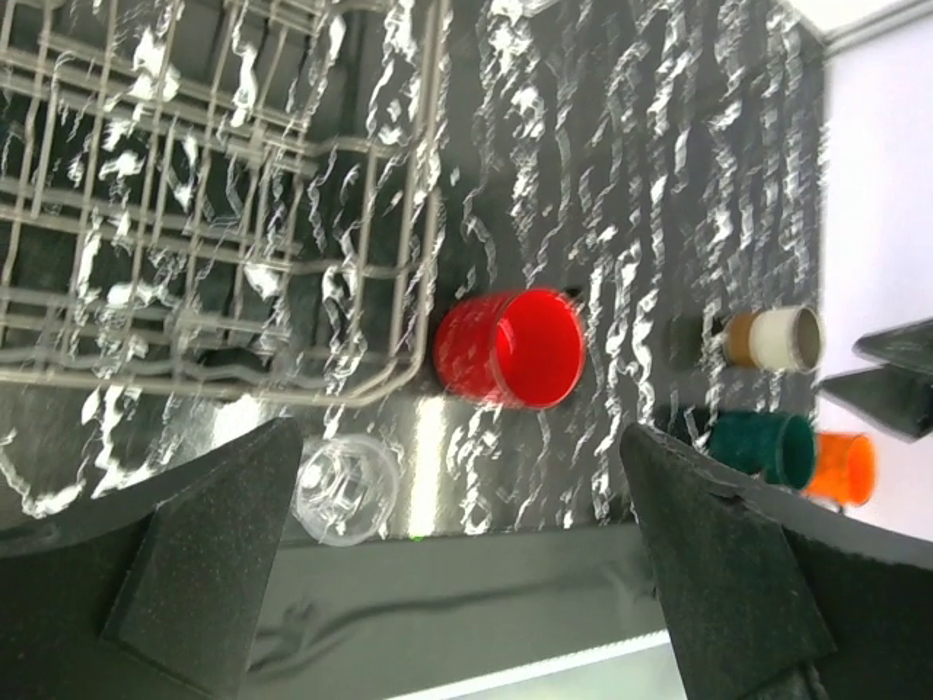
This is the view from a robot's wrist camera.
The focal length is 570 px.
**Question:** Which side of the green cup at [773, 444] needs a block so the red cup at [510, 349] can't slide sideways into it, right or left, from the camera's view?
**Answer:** Left

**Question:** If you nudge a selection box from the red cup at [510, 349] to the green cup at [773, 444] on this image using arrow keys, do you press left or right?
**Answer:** Right

